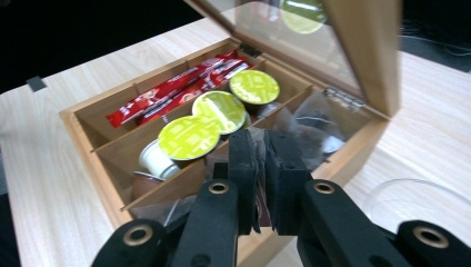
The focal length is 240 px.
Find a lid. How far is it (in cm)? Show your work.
Pixel: (189, 136)
Edges: (160, 144), (217, 130)
Span in the image = √((217 − 160)² + (144 − 130)²) = 59 px
Physical span ≈ 4.9 cm
Distance = focal length × physical span / span in the image = 240 × 4.9 / 59 = 19.9 cm
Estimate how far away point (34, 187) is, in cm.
27.4
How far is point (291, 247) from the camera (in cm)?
21.7
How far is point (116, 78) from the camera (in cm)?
41.7
